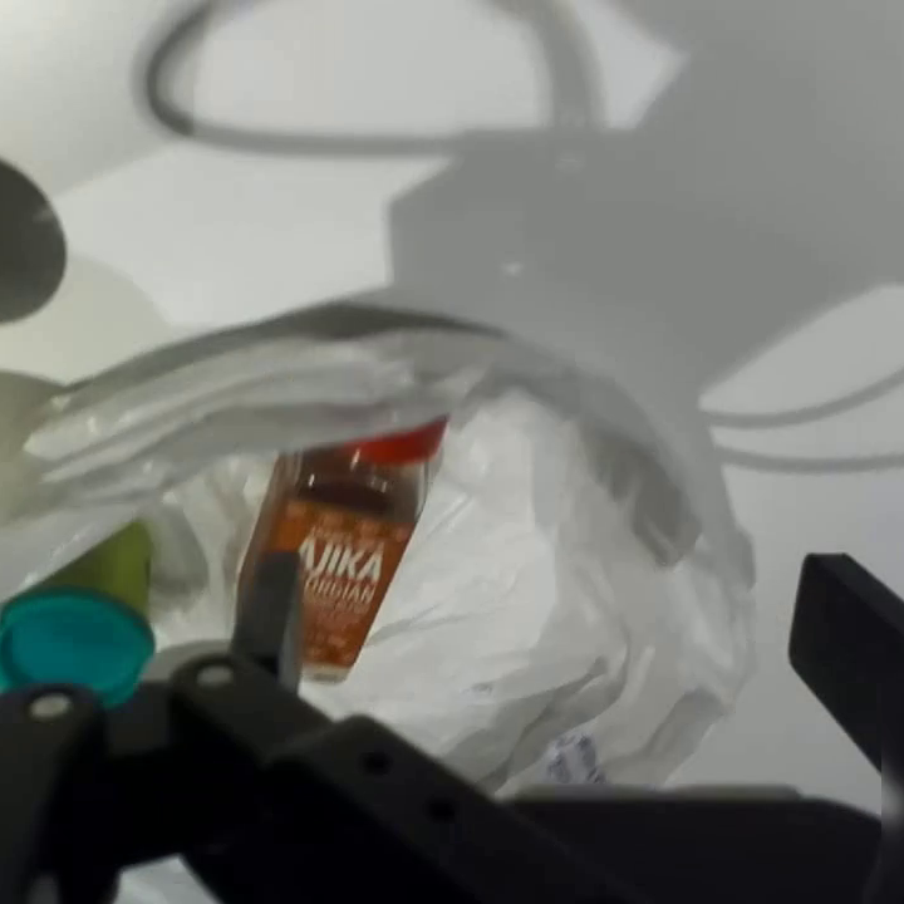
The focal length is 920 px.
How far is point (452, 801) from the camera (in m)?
0.087
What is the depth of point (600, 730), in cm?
36.5
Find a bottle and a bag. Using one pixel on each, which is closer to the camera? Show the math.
Bottle: pixel (343, 500), depth ~ 27.7 cm
Bag: pixel (555, 663), depth ~ 37.2 cm
Comparison: 27.7 < 37.2
Closer to the camera: bottle
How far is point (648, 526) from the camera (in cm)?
31.5
